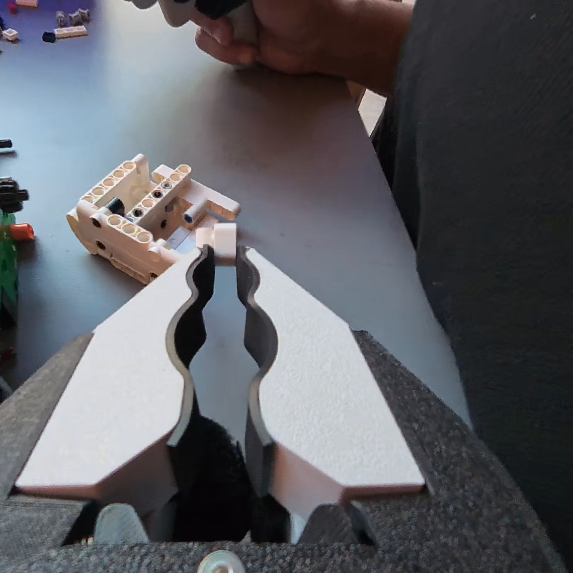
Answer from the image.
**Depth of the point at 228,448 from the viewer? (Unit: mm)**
Looks like 161 millimeters.

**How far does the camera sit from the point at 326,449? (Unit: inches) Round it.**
3 inches or so.

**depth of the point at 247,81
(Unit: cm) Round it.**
32 centimeters from the camera.

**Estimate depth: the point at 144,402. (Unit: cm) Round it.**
I'd say 7 centimeters.

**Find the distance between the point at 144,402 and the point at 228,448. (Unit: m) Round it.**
Looks like 0.10 meters.

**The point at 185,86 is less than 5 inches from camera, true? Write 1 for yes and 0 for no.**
0

